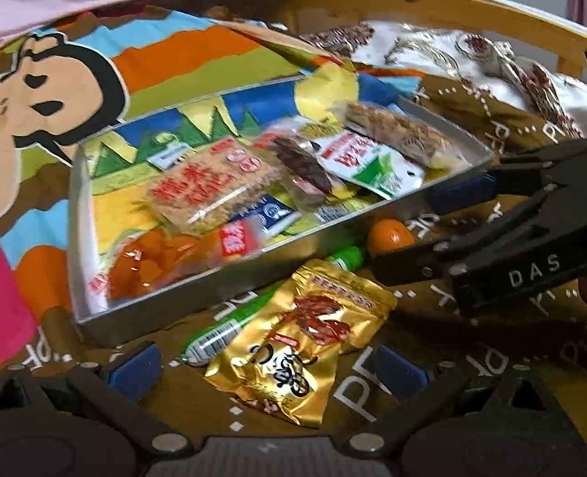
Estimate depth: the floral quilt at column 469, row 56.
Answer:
416 mm.
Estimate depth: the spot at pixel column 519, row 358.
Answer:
155 mm.
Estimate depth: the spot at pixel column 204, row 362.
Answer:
165 mm.
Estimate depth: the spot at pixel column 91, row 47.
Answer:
394 mm.
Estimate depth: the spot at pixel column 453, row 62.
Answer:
432 mm.
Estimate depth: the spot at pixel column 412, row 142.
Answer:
288 mm.
